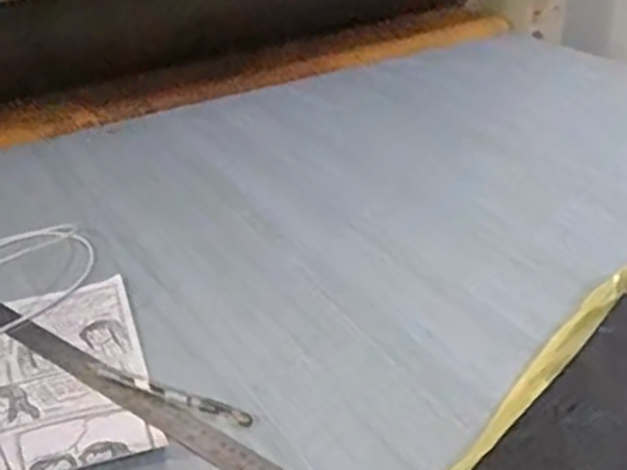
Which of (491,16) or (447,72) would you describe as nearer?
(447,72)

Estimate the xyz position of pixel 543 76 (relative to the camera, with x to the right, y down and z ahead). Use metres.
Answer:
(0.371, -0.256, 1.451)

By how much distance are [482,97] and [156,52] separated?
0.56m

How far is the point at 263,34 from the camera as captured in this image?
156.0 cm

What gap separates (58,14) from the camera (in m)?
1.31

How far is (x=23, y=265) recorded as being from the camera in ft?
2.92

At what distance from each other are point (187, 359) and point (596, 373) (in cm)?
32.7

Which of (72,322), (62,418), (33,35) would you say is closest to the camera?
(62,418)

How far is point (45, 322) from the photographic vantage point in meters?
0.80

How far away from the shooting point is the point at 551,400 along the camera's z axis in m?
0.62

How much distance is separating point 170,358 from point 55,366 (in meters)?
0.11

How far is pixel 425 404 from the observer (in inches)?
26.65

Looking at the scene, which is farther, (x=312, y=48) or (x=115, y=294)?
(x=312, y=48)

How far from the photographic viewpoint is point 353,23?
63.23 inches

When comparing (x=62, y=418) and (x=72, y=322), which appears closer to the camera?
(x=62, y=418)

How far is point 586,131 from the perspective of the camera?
1286 millimetres

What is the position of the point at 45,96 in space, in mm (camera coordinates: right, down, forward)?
(-465, -241, 1439)

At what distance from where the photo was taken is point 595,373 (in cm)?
65.2

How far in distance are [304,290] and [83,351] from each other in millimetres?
217

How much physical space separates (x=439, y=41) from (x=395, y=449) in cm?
106.7

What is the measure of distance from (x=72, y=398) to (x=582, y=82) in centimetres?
104.2

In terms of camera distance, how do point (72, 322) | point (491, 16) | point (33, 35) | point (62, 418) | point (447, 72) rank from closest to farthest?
point (62, 418) < point (72, 322) < point (33, 35) < point (447, 72) < point (491, 16)

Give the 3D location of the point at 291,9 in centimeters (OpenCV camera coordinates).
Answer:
(-4.2, -40.0, 153.5)
